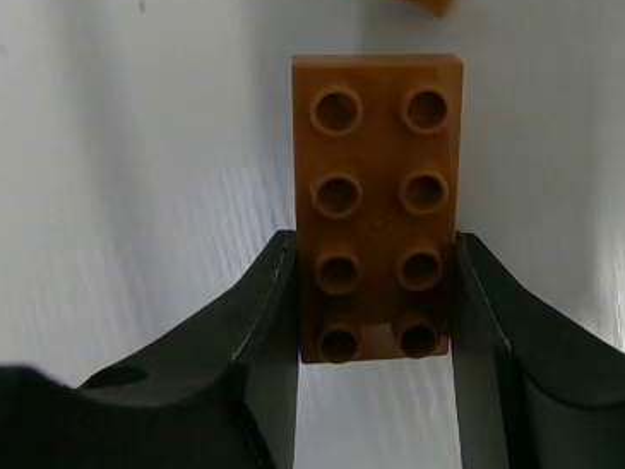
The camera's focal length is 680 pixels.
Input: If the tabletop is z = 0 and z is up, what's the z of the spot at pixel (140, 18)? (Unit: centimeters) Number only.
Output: 0.0
